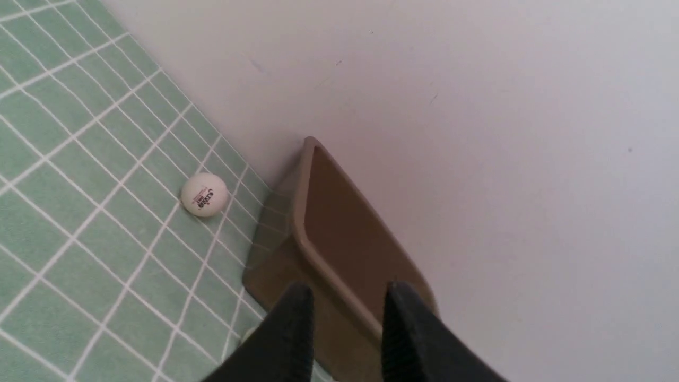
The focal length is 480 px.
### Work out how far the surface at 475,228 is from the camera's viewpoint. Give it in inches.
Close to 25.8 in.

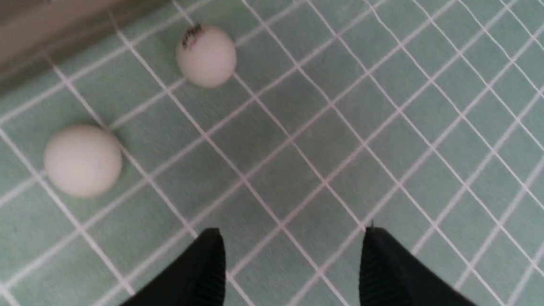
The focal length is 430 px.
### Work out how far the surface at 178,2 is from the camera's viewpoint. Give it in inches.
Close to 12.6 in.

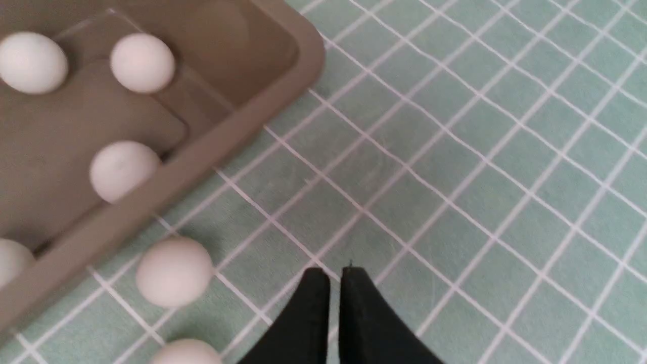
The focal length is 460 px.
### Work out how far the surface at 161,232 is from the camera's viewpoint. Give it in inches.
Close to 11.1 in.

